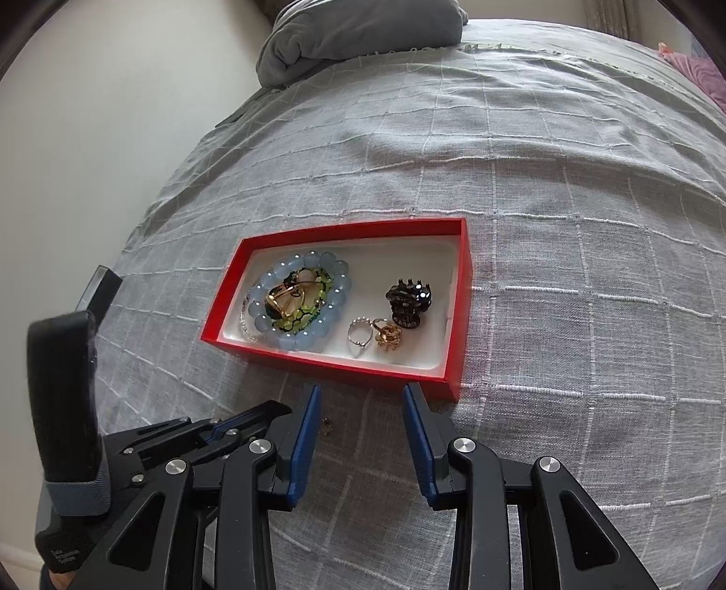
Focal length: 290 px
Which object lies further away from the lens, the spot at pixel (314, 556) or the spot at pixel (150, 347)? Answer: spot at pixel (150, 347)
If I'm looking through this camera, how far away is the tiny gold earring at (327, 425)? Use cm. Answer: 18.3
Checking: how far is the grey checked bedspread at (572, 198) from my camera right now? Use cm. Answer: 19.4
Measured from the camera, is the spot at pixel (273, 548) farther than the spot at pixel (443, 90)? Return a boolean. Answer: false
